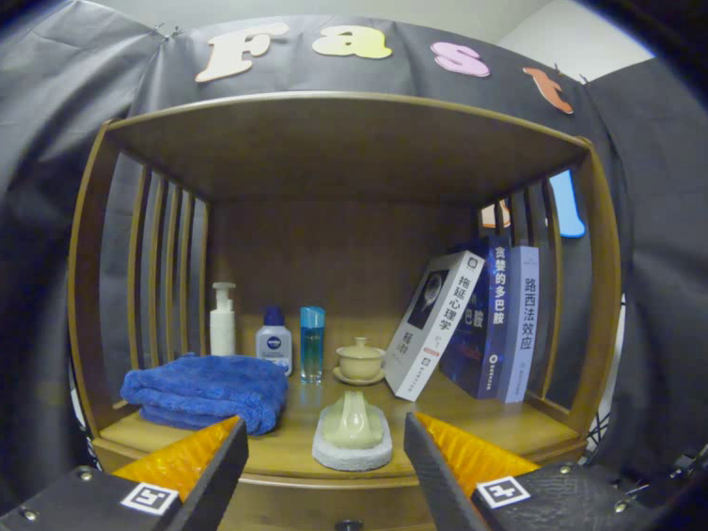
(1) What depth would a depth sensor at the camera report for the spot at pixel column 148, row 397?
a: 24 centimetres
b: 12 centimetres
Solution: a
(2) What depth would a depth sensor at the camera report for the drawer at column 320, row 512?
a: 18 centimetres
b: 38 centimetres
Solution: a
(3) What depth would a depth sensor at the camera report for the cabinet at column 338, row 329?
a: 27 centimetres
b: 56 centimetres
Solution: b
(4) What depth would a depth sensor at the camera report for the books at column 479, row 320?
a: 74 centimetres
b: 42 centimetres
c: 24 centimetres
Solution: b
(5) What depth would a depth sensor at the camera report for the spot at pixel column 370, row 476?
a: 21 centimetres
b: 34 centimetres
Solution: a
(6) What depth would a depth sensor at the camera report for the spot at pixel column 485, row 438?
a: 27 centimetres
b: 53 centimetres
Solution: a
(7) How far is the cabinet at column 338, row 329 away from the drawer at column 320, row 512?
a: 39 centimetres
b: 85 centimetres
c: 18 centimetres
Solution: a
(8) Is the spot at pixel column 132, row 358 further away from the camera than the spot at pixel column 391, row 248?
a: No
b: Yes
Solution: a
